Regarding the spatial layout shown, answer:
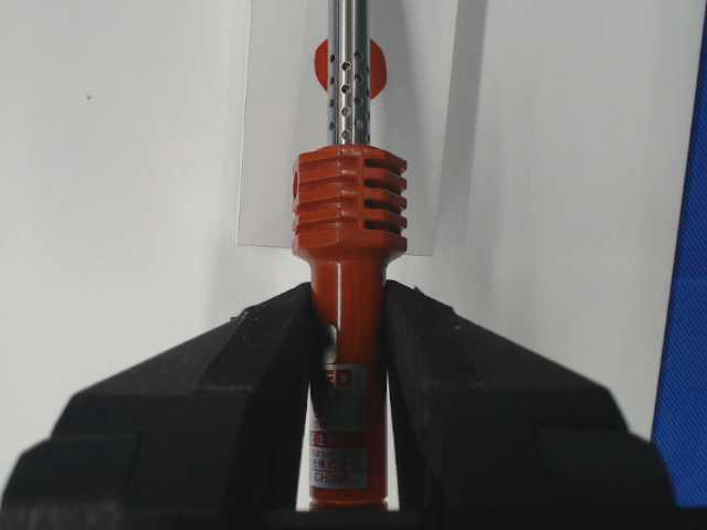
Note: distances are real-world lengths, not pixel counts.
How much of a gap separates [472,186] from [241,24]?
8.3 centimetres

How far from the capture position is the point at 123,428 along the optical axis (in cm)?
7.5

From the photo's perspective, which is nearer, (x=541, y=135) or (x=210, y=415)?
(x=210, y=415)

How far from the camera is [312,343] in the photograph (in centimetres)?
14.8

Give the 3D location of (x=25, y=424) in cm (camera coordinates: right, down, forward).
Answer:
(-9.4, 4.3, 20.9)

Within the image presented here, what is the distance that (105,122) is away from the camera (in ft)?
0.66

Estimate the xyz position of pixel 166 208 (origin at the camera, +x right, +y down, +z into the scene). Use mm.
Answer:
(-53, -19, 207)

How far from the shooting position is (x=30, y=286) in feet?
0.67

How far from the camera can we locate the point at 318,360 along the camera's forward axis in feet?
0.48

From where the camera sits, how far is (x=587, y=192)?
22.7 centimetres

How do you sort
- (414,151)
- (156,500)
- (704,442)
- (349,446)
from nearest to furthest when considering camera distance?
1. (156,500)
2. (349,446)
3. (414,151)
4. (704,442)

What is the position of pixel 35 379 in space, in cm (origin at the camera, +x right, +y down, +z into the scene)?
(-9.0, 3.0, 20.7)

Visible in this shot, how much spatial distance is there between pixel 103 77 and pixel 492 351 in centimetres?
14.9

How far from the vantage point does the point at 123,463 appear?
0.07 meters

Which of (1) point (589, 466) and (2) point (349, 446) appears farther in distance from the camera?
(2) point (349, 446)

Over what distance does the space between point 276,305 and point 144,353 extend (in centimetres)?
9.5

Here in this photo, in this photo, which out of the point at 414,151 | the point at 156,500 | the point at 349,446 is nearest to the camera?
the point at 156,500

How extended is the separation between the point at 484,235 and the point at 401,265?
0.03m

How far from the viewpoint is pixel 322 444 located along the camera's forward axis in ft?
0.47

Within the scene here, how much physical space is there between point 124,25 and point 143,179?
4.2 centimetres

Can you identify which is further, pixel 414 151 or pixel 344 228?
pixel 414 151

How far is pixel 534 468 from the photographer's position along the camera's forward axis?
0.234 ft
